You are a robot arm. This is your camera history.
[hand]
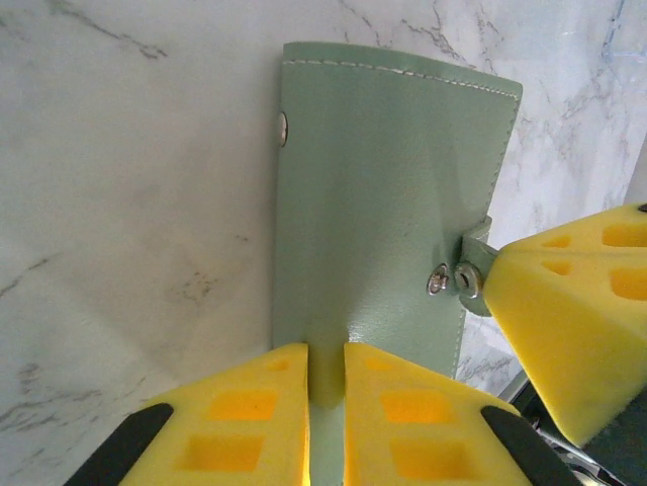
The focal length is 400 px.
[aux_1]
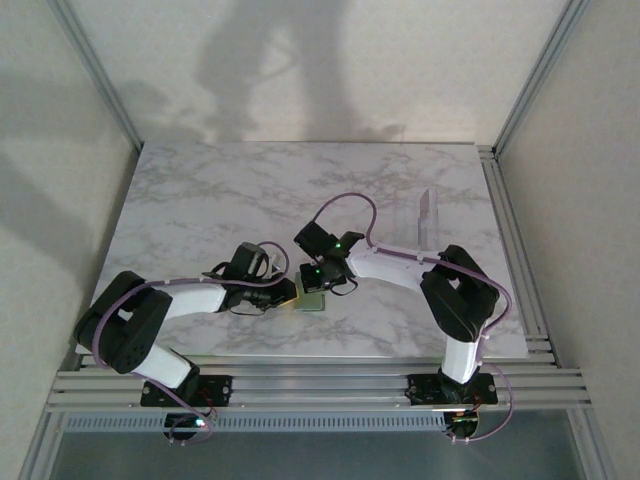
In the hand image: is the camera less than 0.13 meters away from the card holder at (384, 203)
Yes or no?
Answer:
Yes
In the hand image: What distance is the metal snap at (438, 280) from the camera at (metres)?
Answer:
0.107 meters
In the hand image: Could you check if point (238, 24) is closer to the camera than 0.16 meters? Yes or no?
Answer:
Yes
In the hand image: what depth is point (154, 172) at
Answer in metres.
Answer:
0.069 meters
